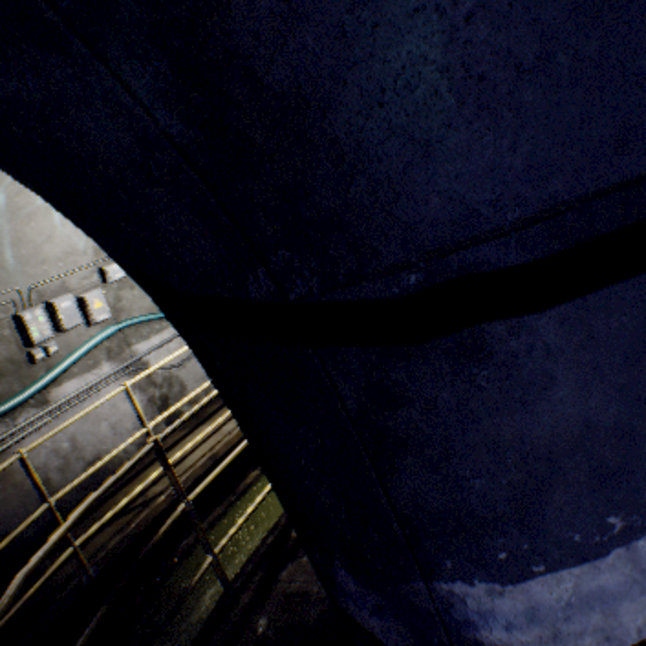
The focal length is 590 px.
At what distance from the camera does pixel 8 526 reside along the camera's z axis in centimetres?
639

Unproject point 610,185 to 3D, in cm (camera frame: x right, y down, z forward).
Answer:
(63, -30, 122)

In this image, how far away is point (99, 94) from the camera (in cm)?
117

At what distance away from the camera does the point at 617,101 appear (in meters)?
1.14

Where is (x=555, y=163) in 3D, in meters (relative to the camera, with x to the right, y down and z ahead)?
(0.49, -0.33, 1.18)

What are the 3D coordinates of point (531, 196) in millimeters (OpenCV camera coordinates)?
(444, -267, 1199)

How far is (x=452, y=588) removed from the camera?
5.49 ft

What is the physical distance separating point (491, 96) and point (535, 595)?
4.35ft

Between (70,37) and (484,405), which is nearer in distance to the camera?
(70,37)

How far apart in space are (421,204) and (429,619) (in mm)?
1294

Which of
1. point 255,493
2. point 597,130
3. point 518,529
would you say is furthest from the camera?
point 255,493

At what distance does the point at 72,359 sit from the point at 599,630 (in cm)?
664

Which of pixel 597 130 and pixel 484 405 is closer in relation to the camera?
pixel 597 130

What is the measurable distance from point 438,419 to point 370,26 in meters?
0.89

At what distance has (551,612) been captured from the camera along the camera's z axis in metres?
1.60

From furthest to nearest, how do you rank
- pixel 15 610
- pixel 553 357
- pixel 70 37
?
pixel 15 610 > pixel 553 357 > pixel 70 37

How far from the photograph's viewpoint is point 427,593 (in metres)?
1.72

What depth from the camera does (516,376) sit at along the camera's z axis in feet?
4.51

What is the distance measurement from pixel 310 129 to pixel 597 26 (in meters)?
0.57

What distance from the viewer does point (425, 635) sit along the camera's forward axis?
182 cm

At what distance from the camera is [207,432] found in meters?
6.93

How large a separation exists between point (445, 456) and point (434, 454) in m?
0.03
